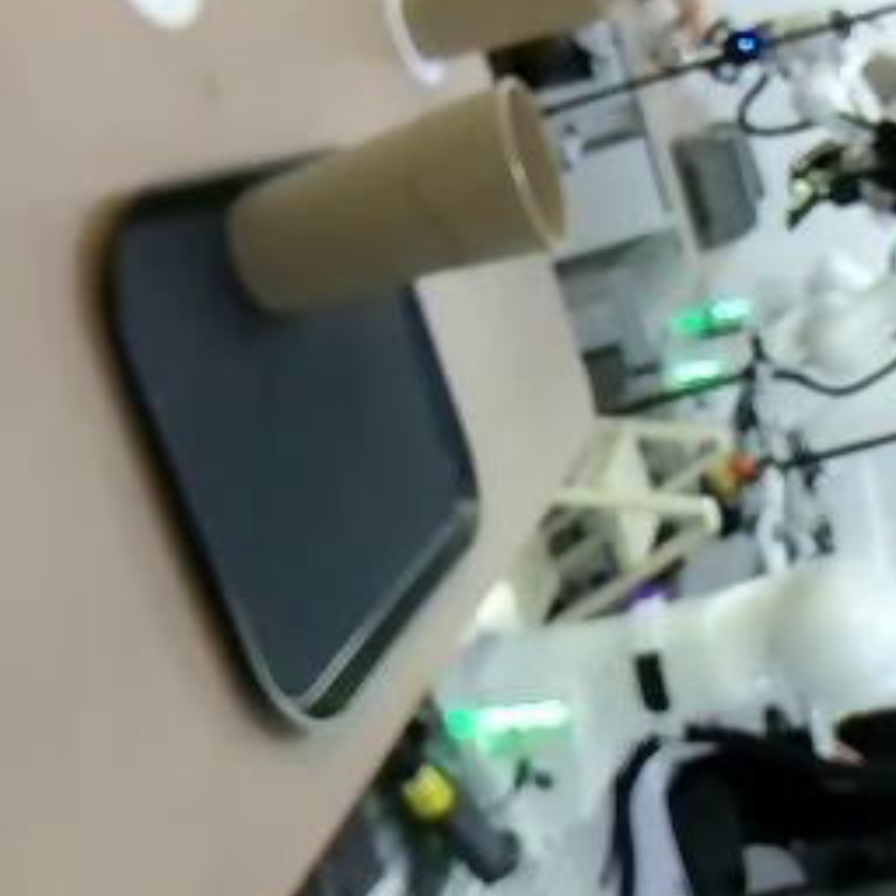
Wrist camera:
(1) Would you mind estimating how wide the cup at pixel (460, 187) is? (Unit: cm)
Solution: 6.9 centimetres
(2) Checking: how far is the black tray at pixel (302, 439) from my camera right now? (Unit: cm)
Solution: 65.3 centimetres
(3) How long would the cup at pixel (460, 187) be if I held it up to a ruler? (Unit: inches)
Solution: 6.7 inches
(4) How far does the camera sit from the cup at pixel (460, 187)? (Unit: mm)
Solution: 573 millimetres
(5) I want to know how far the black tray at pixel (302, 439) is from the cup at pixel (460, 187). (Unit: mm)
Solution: 166 millimetres
